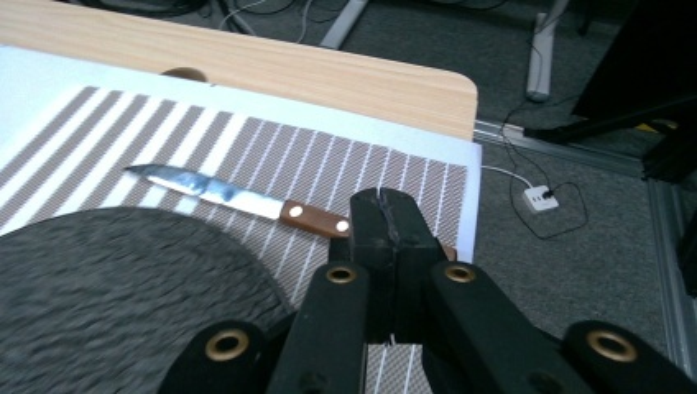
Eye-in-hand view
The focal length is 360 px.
Please identify which of the spot at column 487, row 32 and the spot at column 298, row 66 is nearest the camera.

the spot at column 298, row 66

Can you tell how far the spot at column 602, row 148 is from the camera?

approximately 1079mm

Give me the range from the camera to the spot at column 97, row 274.

approximately 176mm

Find the distance between the spot at column 396, row 271 and the camera.

approximately 74mm

